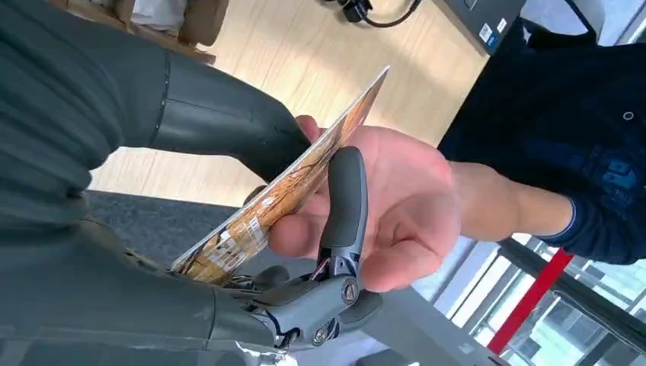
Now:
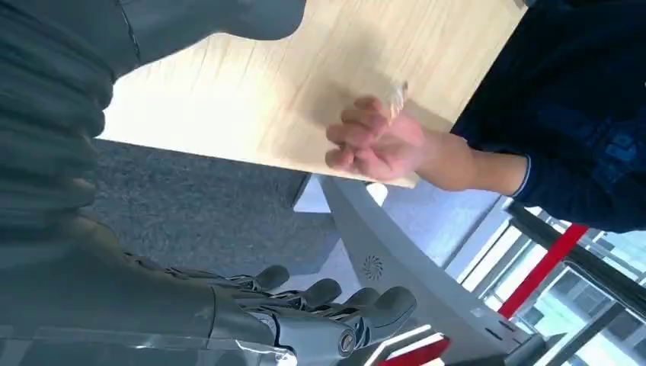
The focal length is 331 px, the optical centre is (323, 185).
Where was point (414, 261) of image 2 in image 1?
[400, 296]
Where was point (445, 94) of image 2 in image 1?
[416, 135]
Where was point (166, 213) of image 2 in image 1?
[148, 249]
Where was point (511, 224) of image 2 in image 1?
[500, 254]
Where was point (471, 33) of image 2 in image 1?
[437, 80]
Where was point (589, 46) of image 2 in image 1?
[550, 89]
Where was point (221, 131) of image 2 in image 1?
[192, 177]
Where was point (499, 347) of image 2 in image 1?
out of view
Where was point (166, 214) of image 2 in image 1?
[148, 250]
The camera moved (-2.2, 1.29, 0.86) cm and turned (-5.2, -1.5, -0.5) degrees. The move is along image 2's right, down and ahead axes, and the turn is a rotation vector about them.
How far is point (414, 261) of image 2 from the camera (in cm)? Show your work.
Match in image 1: (400, 296)
Lens distortion: small
Without the rotation = (400, 296) rotated by (5.2, 1.5, 0.5) degrees = (406, 265)
Disparity in x = 406 - 414 = -8 px, too small to triangulate
Depth ≈ 119.7 cm
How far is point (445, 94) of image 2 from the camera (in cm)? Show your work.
Match in image 1: (416, 135)
Lens distortion: small
Without the rotation = (416, 135) rotated by (5.2, 1.5, 0.5) degrees = (428, 104)
Disparity in x = 428 - 445 = -17 px
Pixels from centre = 428 - 323 = 105 px
Depth = (focal length * move right - pixels from centre * move ahead) / disparity = (331 * (-2.2) - 105 * 0.86) / (-17) = (-728.2 - 90.3) / (-17) = -818.5 / (-17) = 48.1 cm
